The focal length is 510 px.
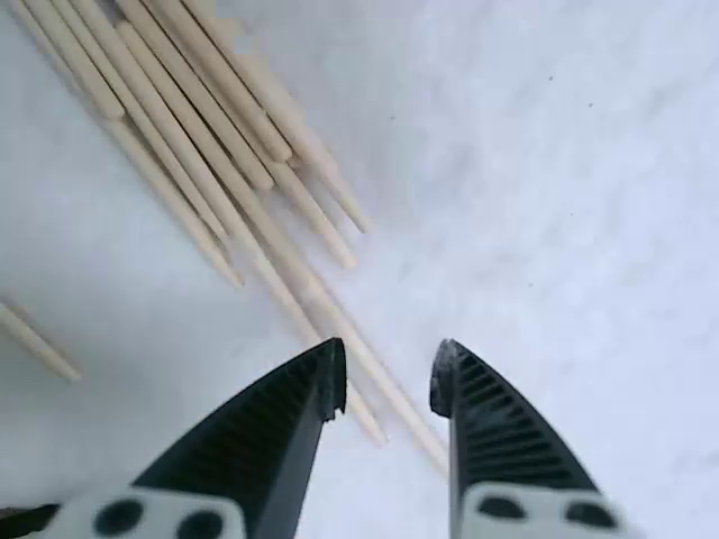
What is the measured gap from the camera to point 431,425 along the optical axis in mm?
206

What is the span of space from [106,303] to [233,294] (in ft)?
0.143

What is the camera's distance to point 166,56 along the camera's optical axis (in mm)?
152

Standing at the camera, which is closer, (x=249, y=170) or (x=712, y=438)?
(x=249, y=170)

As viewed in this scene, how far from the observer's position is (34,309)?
6.90 inches

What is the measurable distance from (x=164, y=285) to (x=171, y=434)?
5.9 centimetres

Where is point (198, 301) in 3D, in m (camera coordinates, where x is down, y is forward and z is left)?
(0.014, 0.181, 0.055)

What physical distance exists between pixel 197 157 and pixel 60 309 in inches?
2.89

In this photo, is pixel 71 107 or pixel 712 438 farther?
pixel 712 438

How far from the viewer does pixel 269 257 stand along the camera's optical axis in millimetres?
175

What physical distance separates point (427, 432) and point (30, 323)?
0.152 metres

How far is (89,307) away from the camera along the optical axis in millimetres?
178

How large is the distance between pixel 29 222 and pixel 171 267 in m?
0.046

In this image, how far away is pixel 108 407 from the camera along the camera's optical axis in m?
0.189

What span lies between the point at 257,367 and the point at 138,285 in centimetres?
5.1

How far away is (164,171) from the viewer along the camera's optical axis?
0.536 ft

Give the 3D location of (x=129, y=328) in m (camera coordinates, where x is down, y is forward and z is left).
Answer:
(0.024, 0.181, 0.079)

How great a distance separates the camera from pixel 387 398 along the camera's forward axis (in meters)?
0.201

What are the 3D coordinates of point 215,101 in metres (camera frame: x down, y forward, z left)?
(-0.049, 0.157, 0.042)

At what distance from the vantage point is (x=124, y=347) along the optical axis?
18.3 cm
